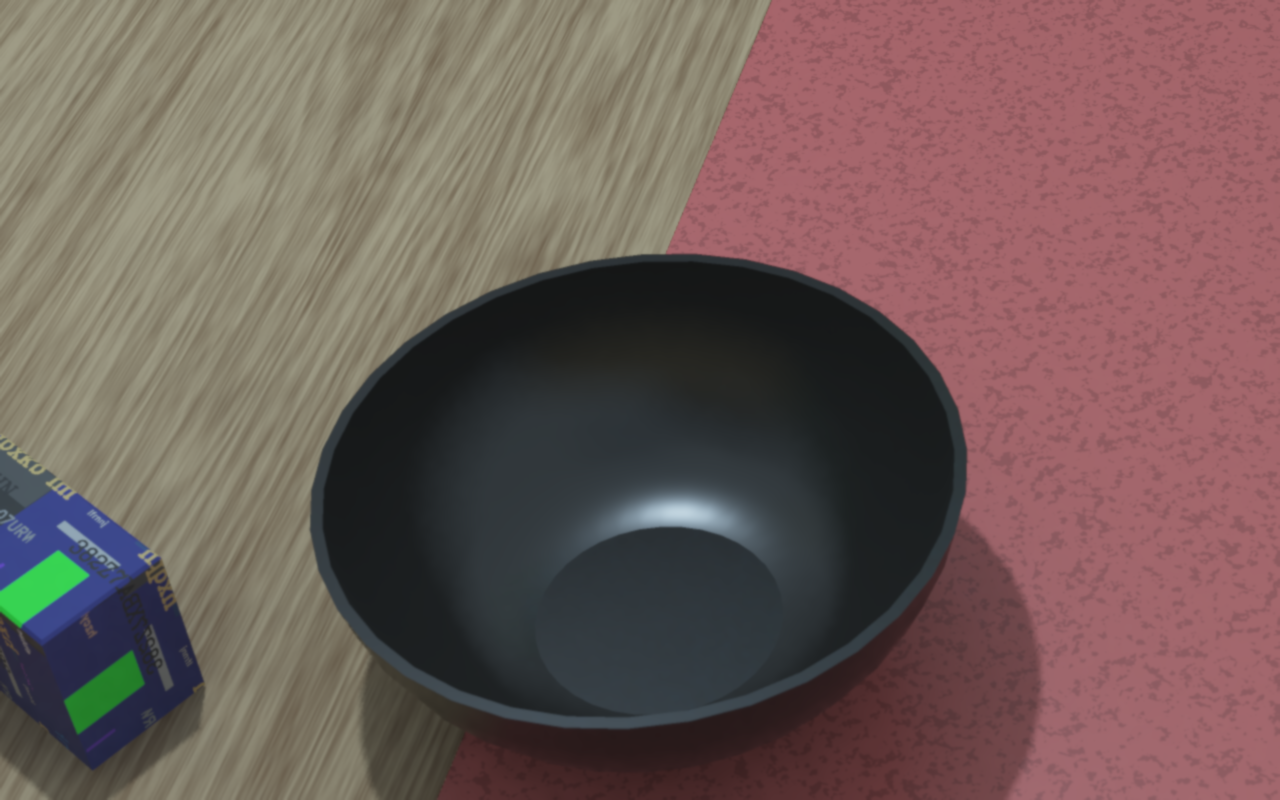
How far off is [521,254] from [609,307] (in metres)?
0.095

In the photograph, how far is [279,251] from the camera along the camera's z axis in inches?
30.58

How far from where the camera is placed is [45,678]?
621 millimetres

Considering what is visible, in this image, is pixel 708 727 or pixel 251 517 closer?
pixel 708 727

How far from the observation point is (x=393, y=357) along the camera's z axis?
2.140 feet

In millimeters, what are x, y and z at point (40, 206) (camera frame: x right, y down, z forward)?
(-185, -60, 805)

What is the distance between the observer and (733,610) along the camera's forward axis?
0.650m

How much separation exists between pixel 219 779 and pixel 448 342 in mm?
123

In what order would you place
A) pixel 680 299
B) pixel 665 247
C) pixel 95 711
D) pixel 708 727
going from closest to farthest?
pixel 708 727, pixel 95 711, pixel 680 299, pixel 665 247

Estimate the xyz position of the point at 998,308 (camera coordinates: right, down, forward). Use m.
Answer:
(0.100, -0.025, 0.725)

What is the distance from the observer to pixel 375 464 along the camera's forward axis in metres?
0.647

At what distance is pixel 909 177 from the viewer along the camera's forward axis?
2.528 feet

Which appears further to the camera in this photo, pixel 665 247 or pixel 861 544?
pixel 665 247

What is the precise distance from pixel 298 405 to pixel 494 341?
0.084 metres

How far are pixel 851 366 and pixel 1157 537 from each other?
89 millimetres

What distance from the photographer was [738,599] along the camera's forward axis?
652mm

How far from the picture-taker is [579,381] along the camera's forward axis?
679mm

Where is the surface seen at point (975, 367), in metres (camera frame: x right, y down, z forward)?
(0.091, -0.009, 0.709)

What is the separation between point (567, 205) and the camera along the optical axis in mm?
778

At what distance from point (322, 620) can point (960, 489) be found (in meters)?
0.173

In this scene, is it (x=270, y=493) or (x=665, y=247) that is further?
(x=665, y=247)

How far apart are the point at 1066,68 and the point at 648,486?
0.215 metres

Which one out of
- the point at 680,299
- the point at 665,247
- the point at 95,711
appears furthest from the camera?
the point at 665,247
